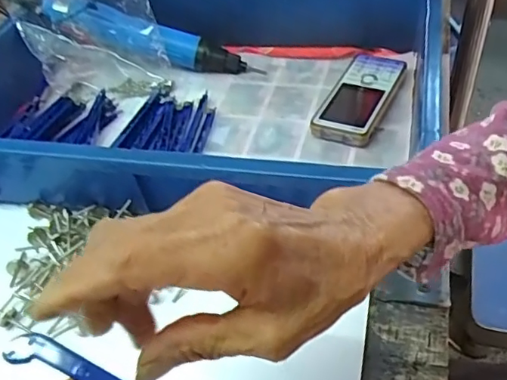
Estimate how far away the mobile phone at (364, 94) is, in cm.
50.3
